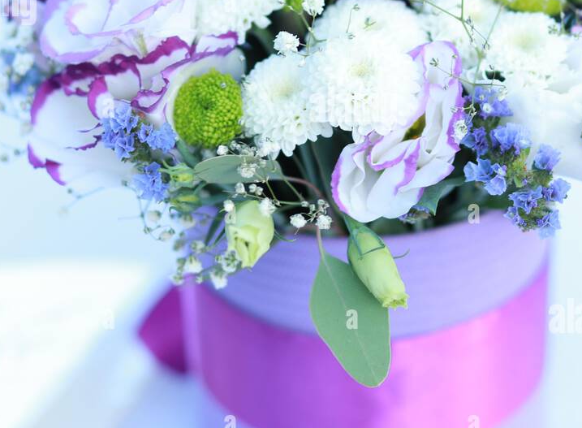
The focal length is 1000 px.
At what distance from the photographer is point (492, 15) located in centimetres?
52

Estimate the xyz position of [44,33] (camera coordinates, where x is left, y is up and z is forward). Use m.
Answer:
(0.12, 0.09, 0.50)

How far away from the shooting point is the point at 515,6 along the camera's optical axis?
1.72 ft

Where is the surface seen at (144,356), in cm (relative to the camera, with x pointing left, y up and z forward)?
(11, -11, 79)

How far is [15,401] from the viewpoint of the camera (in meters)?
0.75

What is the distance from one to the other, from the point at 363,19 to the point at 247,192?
0.34 feet

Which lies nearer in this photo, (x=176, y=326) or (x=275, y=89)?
(x=275, y=89)

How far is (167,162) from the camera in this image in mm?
504

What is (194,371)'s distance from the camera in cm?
76

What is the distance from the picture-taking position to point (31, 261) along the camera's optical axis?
35.4 inches

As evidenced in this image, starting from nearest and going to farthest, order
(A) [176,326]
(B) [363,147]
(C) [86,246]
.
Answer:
(B) [363,147] → (A) [176,326] → (C) [86,246]

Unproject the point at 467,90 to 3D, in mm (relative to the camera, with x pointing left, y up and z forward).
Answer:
(-89, 62, 499)

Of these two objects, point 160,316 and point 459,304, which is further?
point 160,316

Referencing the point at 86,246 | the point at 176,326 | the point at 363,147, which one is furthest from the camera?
the point at 86,246

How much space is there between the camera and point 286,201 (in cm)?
53

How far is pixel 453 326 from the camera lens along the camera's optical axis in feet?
1.90

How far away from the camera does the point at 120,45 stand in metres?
0.50

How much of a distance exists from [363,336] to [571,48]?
18 cm

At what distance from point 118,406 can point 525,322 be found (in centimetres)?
31

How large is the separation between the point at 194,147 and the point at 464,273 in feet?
0.55

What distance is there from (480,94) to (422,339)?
0.55 ft

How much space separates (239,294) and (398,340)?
10 centimetres
